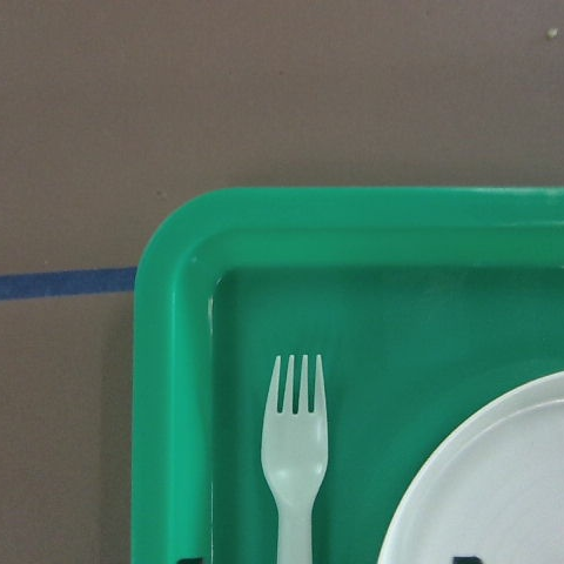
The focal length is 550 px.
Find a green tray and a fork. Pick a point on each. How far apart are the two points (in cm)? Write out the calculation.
Green tray: at (436, 299), depth ≈ 22.4 cm
Fork: at (295, 434), depth ≈ 21.2 cm
Difference in the image plane ≈ 7.8 cm
Depth difference = 22.4 - 21.2 = 1.2 cm
Straight-line distance = √(difference in the image plane² + depth difference²) = √(7.8² + 1.2²) = 7.9 cm
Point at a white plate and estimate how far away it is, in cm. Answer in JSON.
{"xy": [551, 475], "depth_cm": 21.1}
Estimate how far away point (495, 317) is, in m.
0.225
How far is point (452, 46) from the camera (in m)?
0.237
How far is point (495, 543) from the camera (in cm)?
20.8
